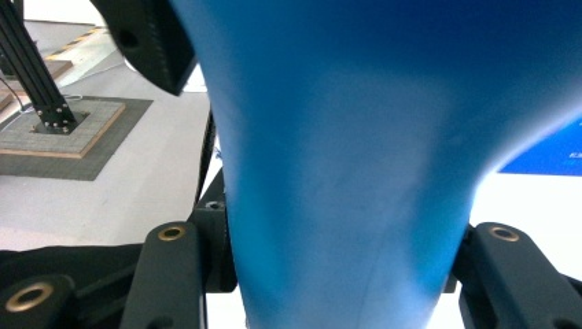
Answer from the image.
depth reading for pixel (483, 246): 6.9 cm
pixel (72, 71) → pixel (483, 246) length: 219.4 cm
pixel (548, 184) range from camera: 27.4 cm
